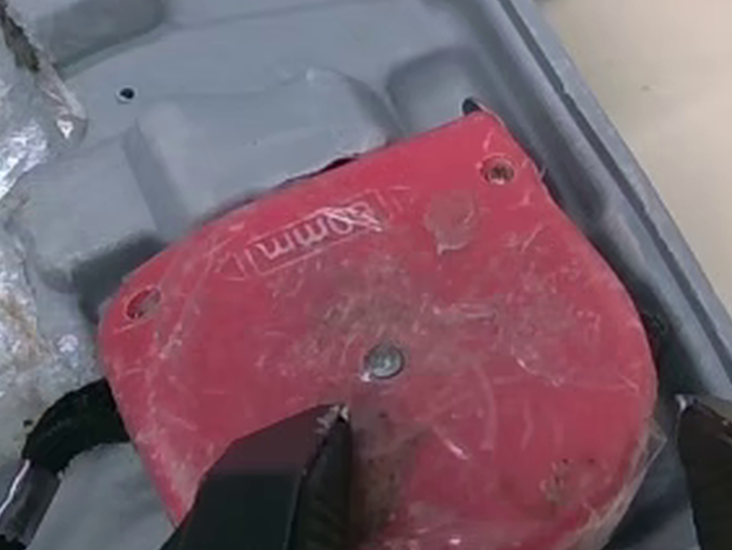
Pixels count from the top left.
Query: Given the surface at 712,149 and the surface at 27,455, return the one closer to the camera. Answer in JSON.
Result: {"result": "surface at 27,455"}
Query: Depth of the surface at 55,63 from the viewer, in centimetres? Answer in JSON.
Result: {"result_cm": 14.7}
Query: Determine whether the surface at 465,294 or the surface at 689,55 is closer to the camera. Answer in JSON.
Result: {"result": "surface at 465,294"}
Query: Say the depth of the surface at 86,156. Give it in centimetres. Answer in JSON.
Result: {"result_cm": 14.0}
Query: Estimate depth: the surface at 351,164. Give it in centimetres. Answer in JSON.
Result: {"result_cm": 12.8}
